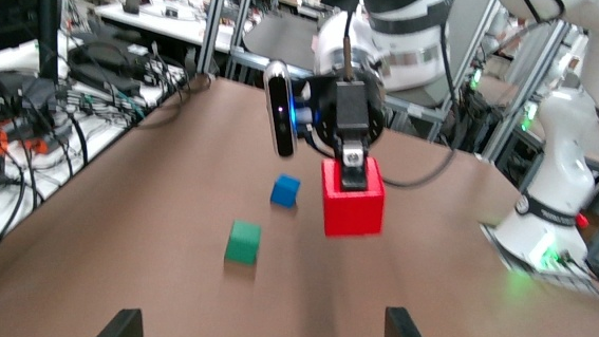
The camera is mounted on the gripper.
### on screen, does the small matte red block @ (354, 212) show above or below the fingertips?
above

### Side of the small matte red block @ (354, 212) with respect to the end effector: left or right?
right

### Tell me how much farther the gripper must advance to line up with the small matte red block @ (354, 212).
275mm

